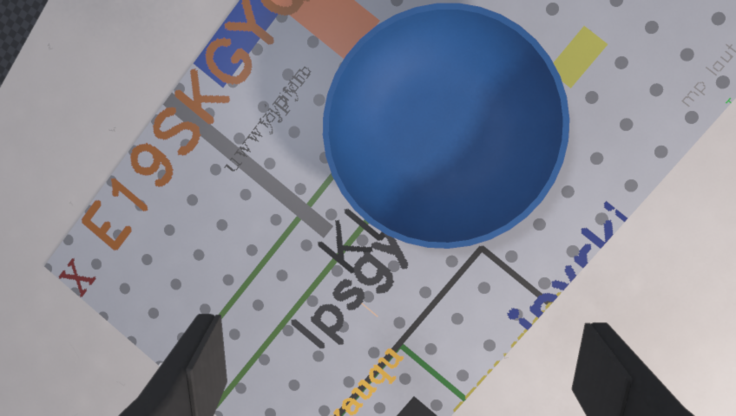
<question>Could you tell me how far apart the bowl at pixel (445,126) and the spot at pixel (299,32) really are in cm? Round it. Format: JSON</question>
<answer>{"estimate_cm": 10}</answer>
<question>i need the depth for the spot at pixel (21,166)
I need it in cm. Round it. Format: JSON</question>
<answer>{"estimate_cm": 29}</answer>
<question>If you measured straight from the spot at pixel (233,210) to the spot at pixel (319,189) with a ruler, what would you get in cm? Round it. Format: JSON</question>
<answer>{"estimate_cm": 5}</answer>
